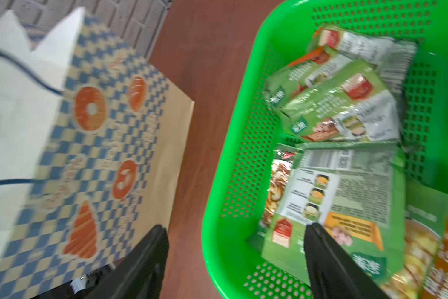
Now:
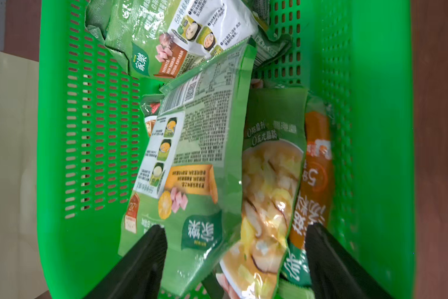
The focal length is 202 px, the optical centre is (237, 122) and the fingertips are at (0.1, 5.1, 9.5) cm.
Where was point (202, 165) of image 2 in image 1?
[366, 221]
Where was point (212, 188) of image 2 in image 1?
[377, 240]
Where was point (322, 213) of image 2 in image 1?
out of view
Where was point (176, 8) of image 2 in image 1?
[349, 108]
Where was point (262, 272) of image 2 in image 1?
out of view
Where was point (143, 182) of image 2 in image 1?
[294, 213]
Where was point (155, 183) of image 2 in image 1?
[310, 218]
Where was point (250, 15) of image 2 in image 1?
[398, 127]
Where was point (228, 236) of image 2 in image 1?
[389, 275]
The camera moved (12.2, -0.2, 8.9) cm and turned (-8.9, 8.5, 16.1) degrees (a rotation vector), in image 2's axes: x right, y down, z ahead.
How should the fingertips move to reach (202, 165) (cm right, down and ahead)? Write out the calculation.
Match in image 1: (366, 221)
Lens distortion: small
Corrected for the turn = (366, 221) rotated by (8.9, -8.5, -16.1) degrees = (338, 149)
Shift in x = 338 - 202 = 136 px
Pixels from centre = 338 - 237 = 101 px
Depth = (focal length * move right - pixels from centre * move ahead) / shift = (202 * 12.2 - 101 * 8.9) / 136 = (2464.4 - 898.9) / 136 = 1565.5 / 136 = 11.5 cm
Right of the camera = (x - centre x) * depth / focal length = (202 - 237) * 11.5 / 202 = -2.0 cm
Down from the camera = (y - centre y) * depth / focal length = (165 - 122) * 11.5 / 202 = 2.4 cm
From the fingertips = (right, down, depth) - fingertips = (-2.0, 2.4, 11.5) - (0.1, 5.1, 9.5) = (-2.1, -2.7, 2.0) cm
Between the fingers? no
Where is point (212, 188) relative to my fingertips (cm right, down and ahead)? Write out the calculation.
Match in image 1: (377, 240)
Lens distortion: small
Corrected for the turn = (377, 240) rotated by (8.9, -8.5, -16.1) degrees = (349, 161)
Shift in x = 349 - 212 = 137 px
Pixels from centre = 349 - 237 = 112 px
Depth = (focal length * move right - pixels from centre * move ahead) / shift = (202 * 12.2 - 112 * 8.9) / 137 = (2464.4 - 996.8) / 137 = 1467.6 / 137 = 10.7 cm
Right of the camera: about -1.3 cm
Down from the camera: about 3.3 cm
From the fingertips = (right, down, depth) - fingertips = (-1.3, 3.3, 10.7) - (0.1, 5.1, 9.5) = (-1.4, -1.8, 1.2) cm
Between the fingers? no
